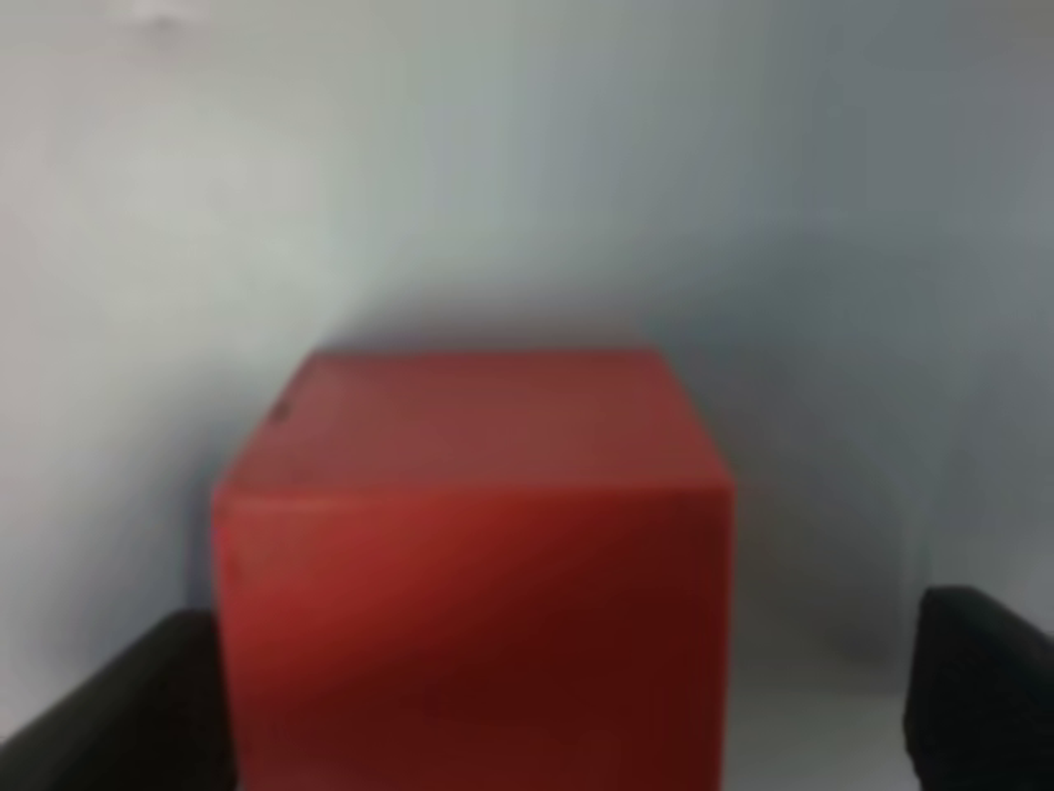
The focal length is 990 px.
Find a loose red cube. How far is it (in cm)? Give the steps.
Position in the image: (471, 562)
Edges: (216, 570), (730, 570)
Span in pixels = 730 - 216 = 514 px
Real span ≈ 4.4 cm
Distance from the camera = focal length × real span / span in pixels = 990 × 4.4 / 514 = 8.5 cm
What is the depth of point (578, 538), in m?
0.085
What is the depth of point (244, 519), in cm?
8.4
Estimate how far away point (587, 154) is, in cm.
10.3
